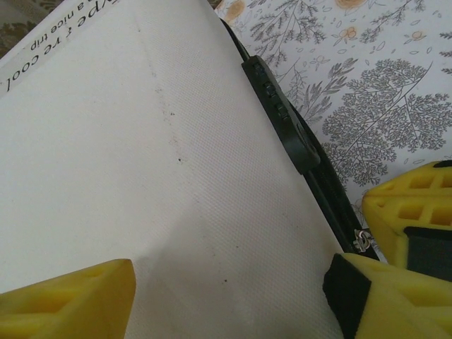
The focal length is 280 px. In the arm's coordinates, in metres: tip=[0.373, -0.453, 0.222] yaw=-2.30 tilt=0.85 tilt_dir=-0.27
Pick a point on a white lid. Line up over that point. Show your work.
White lid: at (142, 141)
Spot straight below the gripper: (238, 269)
Error right in the image ≈ -0.044 m
Error up in the image ≈ 0.055 m
Image right, in the arm's axes = (cos(yaw), sin(yaw)) = (cos(-2.30), sin(-2.30)) = (-0.666, -0.746)
Image up, in the arm's axes = (-sin(yaw), cos(yaw)) = (0.746, -0.666)
Move = error right * image right + error up * image up = -0.044 * (-0.666, -0.746) + 0.055 * (0.746, -0.666) = (0.070, -0.004) m
New position = tip + move = (0.373, -0.453) + (0.070, -0.004) = (0.443, -0.457) m
Distance to move = sqrt(0.070^2 + (-0.004)^2) = 0.070 m
Lined up already (within 0.02 m)? 0.070 >= 0.02, so no
